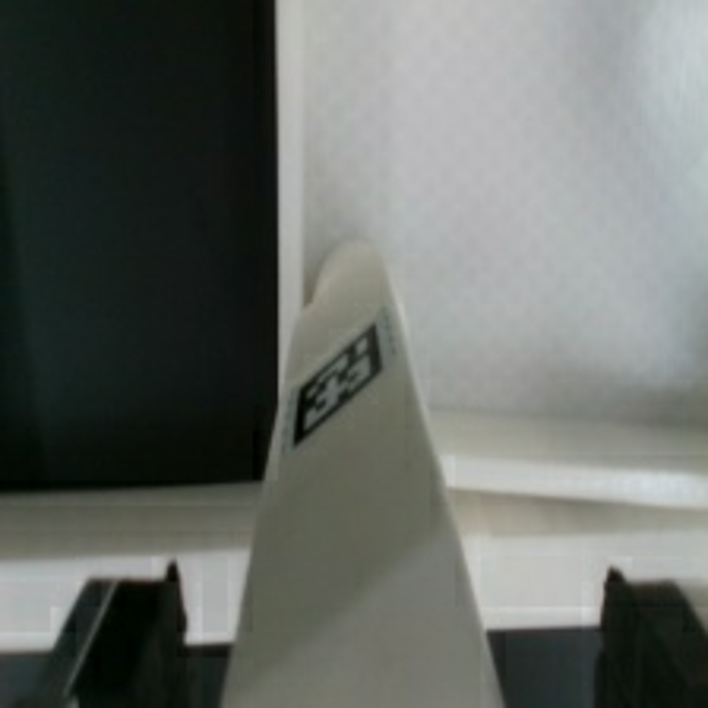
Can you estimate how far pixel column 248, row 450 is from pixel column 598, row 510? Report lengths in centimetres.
About 13.2 cm.
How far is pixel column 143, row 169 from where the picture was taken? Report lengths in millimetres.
About 178 mm.
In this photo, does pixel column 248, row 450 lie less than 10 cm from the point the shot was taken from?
No.
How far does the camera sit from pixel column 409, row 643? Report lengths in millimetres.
About 64 mm.
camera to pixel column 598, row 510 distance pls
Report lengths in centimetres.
About 18.3 cm.
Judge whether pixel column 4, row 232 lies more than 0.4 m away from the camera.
No.
